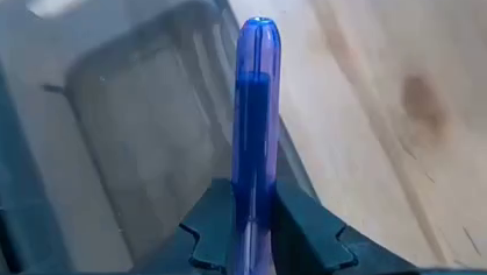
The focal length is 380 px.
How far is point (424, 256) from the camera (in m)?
0.211
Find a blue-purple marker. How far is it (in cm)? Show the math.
Pixel: (259, 41)
Endpoints: (233, 161), (276, 162)
Apparent size = √((276 − 233)² + (162 − 161)²) = 43 px
Actual size ≈ 1.0 cm
Depth = focal length × actual size ÷ apparent size = 380 × 1.0 ÷ 43 = 8.8 cm
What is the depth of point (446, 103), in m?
0.209
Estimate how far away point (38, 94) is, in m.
0.248
